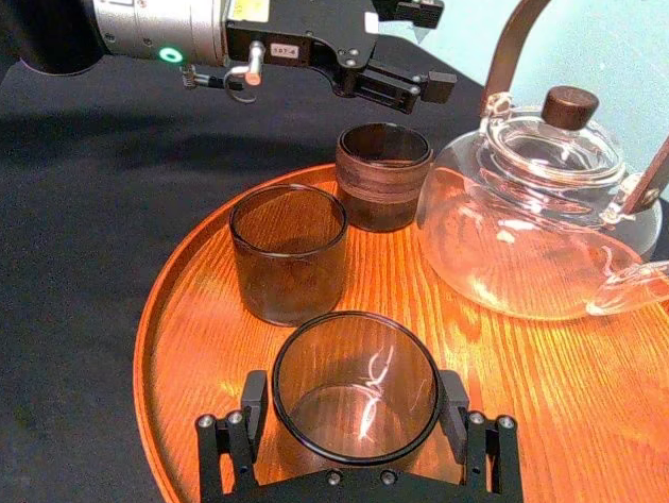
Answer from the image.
Q1. does point (233, 153) sit closer to the lens than the teapot @ (527, 231) does
Write 1 for yes and 0 for no.
A1. 0

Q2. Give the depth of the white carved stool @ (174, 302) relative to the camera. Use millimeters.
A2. I can't spot any white carved stool.

Q3. For the log: distance between point (373, 168) and point (154, 88) (millimeters)?
A3. 376 millimeters

Q4. which is nearer, point (49, 202) or point (148, 14)
A4. point (148, 14)

